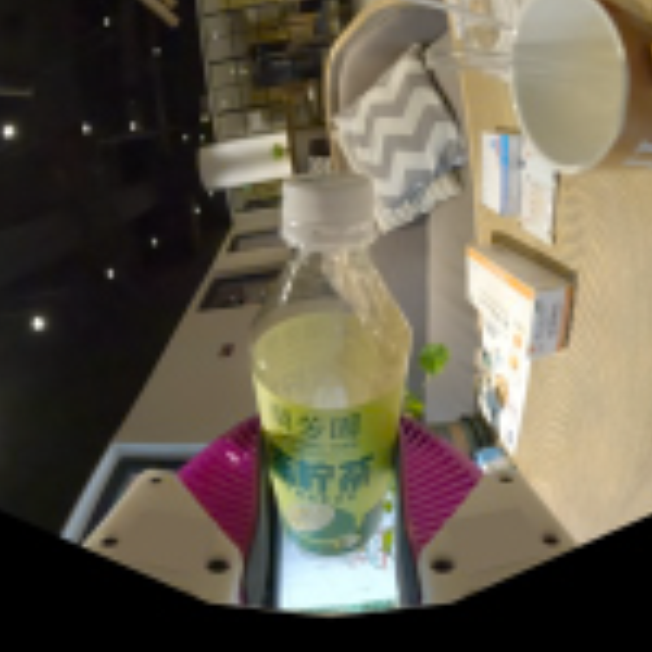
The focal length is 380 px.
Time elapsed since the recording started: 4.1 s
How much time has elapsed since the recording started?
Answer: According to the context, 4.1 seconds have elapsed since the recording started.
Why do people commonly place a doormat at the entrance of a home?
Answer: People place a doormat there so that dirt and moisture can be wiped from shoes before entering.
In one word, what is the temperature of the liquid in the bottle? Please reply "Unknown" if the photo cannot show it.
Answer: Unknown
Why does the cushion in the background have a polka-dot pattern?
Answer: It has a zigzag pattern, not polka dots.
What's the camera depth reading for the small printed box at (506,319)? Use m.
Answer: 0.372 m
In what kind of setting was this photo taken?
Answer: The photo was taken indoors, in a furnished area with cushioned seating and a wooden surface.
